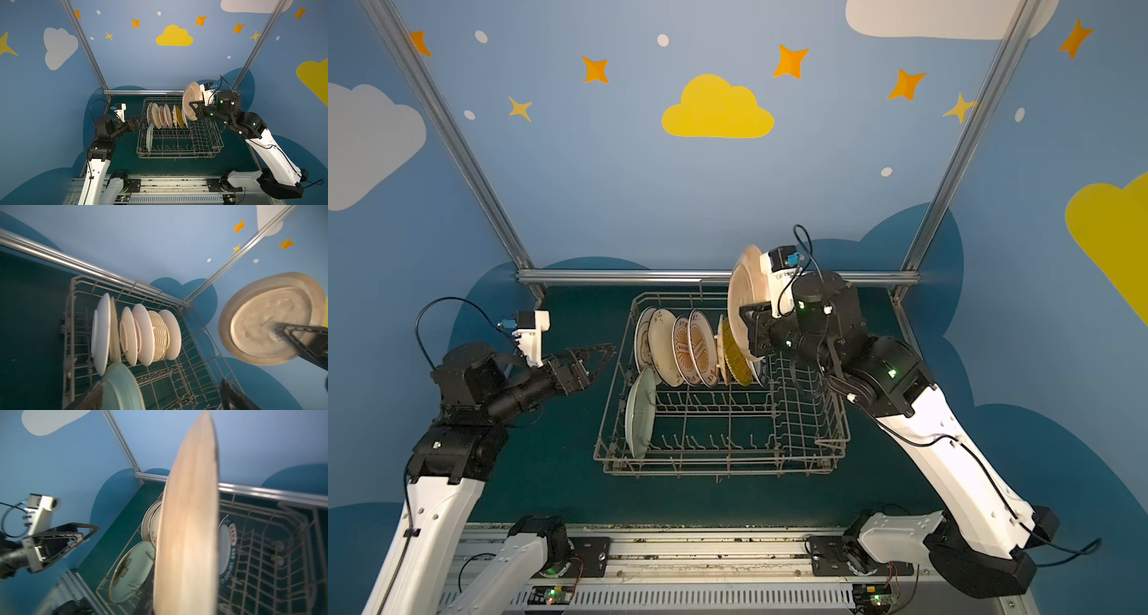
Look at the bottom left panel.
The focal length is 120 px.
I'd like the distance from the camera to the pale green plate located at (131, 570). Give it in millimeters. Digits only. 408
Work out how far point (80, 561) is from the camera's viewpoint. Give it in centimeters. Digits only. 70.1
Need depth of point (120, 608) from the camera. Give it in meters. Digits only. 0.458
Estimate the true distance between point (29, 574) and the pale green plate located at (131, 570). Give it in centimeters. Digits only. 53.1
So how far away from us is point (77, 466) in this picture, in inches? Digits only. 23.4
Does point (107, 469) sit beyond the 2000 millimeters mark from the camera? no
